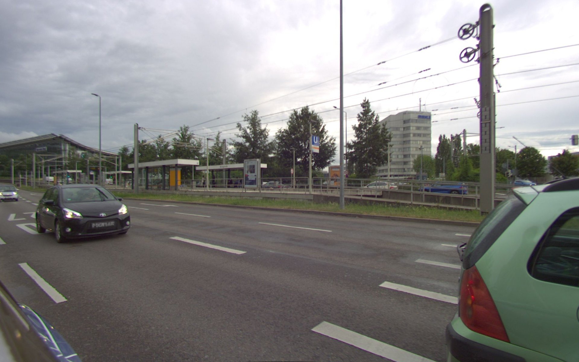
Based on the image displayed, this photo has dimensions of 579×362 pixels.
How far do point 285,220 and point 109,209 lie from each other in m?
5.92

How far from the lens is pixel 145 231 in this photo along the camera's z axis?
31.0ft

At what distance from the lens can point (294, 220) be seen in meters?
11.4

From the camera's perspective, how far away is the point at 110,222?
8.24 m

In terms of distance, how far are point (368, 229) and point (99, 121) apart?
36.2 m

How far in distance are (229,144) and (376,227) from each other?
4732 cm

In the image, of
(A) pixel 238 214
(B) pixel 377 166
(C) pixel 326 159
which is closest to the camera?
(A) pixel 238 214

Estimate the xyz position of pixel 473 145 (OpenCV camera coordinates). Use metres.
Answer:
(33.80, -5.97, 54.01)

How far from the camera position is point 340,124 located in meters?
13.4

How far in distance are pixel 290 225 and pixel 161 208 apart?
1085 cm

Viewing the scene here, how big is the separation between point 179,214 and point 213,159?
49.4 meters

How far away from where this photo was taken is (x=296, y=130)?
44.4 metres

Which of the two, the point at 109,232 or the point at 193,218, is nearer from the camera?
the point at 109,232

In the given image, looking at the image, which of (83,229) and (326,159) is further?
(326,159)

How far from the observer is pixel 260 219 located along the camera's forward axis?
11905 mm

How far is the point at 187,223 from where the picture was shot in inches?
439

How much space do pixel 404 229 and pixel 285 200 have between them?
9.46 meters

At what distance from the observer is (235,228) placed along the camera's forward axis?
32.0ft

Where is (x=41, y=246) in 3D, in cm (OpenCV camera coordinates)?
(-603, 160, 745)

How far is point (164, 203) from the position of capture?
22.1 metres

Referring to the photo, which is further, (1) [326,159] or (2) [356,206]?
(1) [326,159]

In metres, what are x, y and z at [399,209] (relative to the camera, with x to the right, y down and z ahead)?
(4.65, 1.18, 12.26)

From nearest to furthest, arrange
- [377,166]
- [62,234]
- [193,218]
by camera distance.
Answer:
[62,234], [193,218], [377,166]
